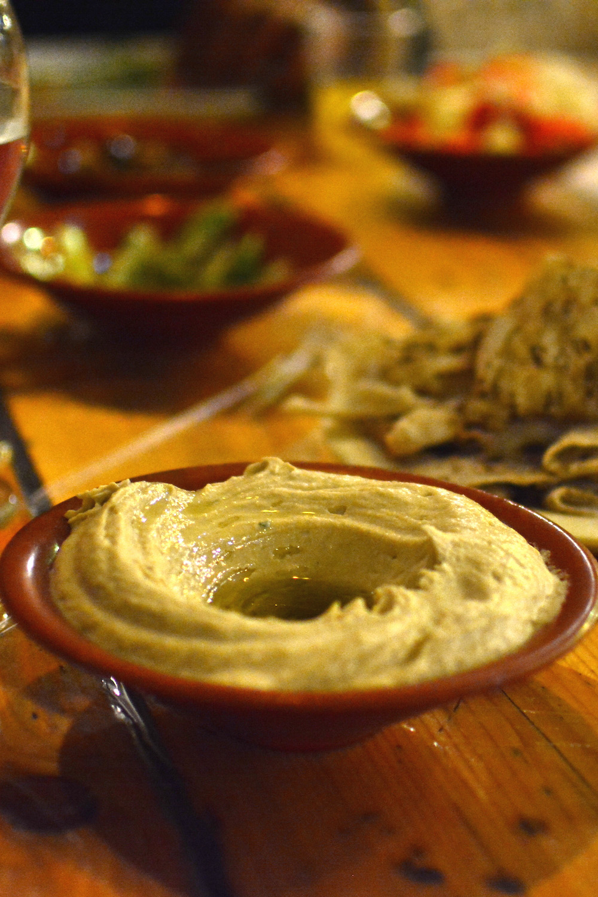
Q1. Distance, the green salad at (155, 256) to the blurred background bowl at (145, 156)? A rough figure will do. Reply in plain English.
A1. 167 mm or so.

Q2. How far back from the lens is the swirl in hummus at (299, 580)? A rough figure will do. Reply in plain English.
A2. Maybe 392 mm.

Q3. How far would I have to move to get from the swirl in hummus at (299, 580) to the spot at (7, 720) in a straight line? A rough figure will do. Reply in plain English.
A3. Close to 85 mm.

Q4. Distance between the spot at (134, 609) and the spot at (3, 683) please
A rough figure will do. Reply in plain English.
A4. Best guess: 53 mm.

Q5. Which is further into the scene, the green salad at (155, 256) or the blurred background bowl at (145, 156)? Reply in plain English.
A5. The farther one is the blurred background bowl.

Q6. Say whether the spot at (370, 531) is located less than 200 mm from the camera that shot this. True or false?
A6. false

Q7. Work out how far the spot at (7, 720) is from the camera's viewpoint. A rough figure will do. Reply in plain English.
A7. The spot at (7, 720) sits about 378 mm away.

